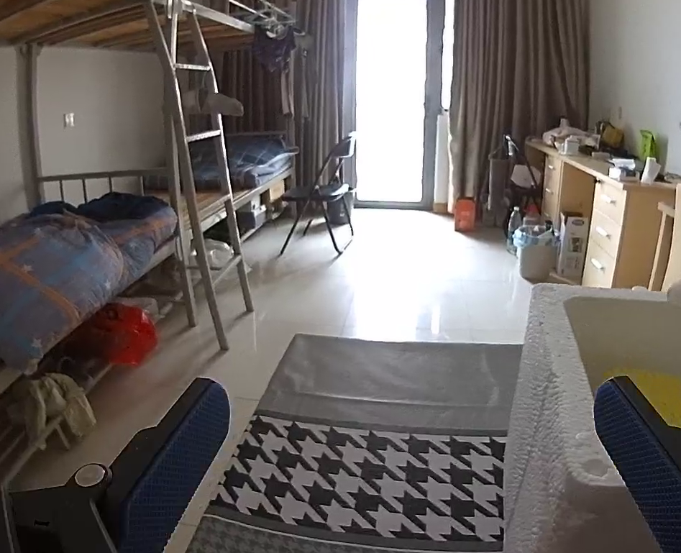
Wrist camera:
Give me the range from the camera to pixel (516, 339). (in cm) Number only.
190.9
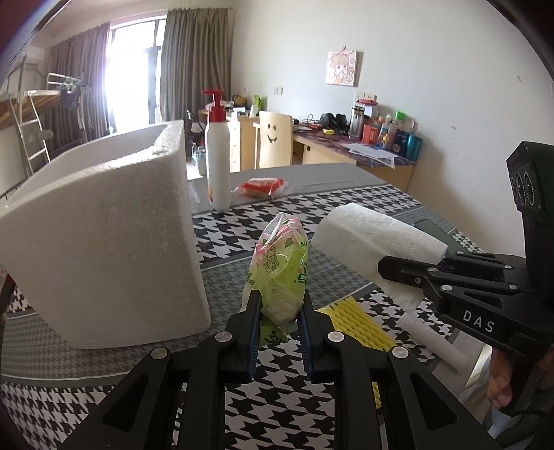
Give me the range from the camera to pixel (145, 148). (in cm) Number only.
18.9
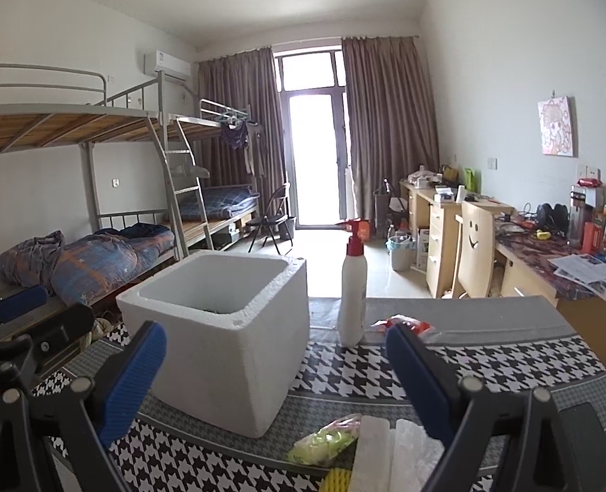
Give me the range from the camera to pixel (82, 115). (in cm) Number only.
116.3
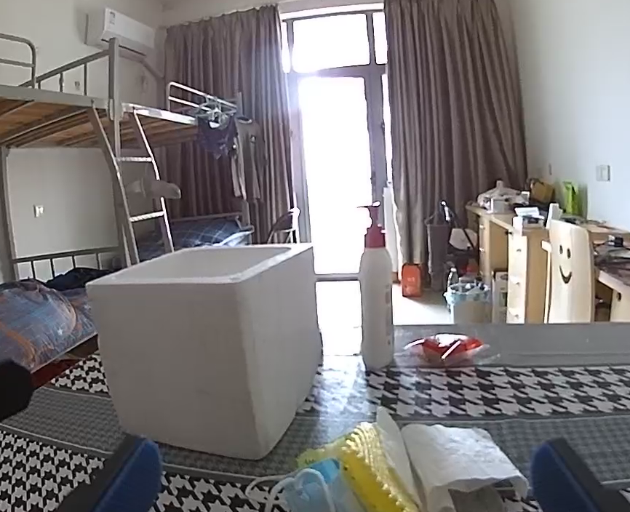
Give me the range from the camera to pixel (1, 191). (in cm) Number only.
227.3
